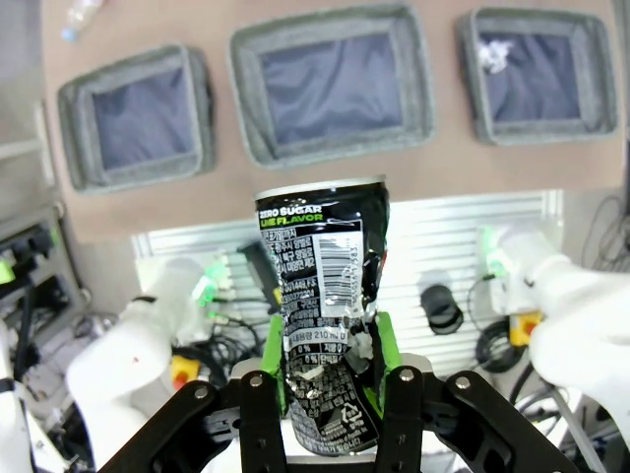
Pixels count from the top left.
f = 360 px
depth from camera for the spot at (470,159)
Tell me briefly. Measured from the camera, the spot at (470,159) is 57.4 cm away.
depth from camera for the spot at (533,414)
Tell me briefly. Measured from the camera, the spot at (533,414) is 79.6 cm away.
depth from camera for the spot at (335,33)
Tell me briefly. Measured from the camera, the spot at (335,33) is 51.1 cm away.
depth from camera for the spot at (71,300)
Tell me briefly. Measured from the camera, the spot at (71,300) is 162.0 cm away.
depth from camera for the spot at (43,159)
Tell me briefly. Measured from the camera, the spot at (43,159) is 147.8 cm away.
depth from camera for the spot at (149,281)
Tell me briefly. Measured from the camera, the spot at (149,281) is 84.7 cm away.
